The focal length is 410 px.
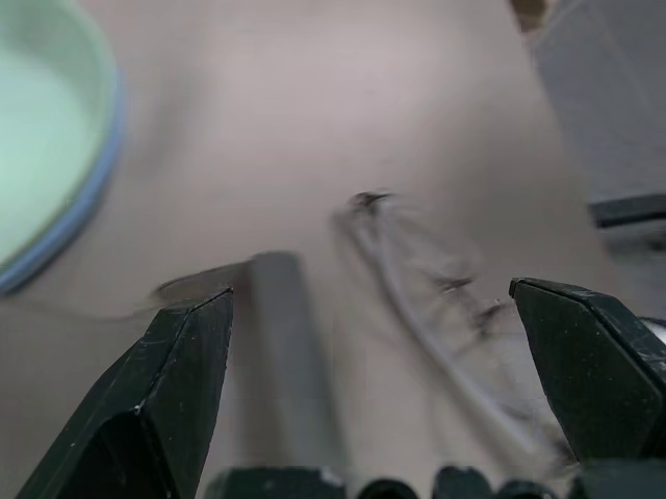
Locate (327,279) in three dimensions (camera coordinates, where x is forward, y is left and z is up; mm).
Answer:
(167, 2, -11)

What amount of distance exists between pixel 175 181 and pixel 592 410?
0.171 meters

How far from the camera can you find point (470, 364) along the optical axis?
0.509ft

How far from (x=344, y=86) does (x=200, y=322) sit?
0.160 metres

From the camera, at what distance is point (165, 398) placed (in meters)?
0.063

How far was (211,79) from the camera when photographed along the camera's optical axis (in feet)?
0.667

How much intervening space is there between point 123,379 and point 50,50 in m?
0.200

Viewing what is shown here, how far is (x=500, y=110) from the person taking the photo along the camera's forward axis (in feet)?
0.657

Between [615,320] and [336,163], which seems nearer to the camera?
[615,320]

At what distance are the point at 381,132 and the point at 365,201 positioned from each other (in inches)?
1.52

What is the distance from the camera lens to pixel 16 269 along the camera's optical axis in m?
0.159

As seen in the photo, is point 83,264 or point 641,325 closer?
point 641,325

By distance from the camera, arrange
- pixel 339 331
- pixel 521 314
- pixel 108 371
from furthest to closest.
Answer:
pixel 339 331
pixel 521 314
pixel 108 371

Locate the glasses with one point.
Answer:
[437,301]

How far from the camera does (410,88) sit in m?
0.204

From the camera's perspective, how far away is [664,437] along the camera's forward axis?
0.200ft

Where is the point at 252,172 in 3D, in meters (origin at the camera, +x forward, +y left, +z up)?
(0.185, 0.037, 0.036)

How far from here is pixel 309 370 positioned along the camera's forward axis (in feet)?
0.439
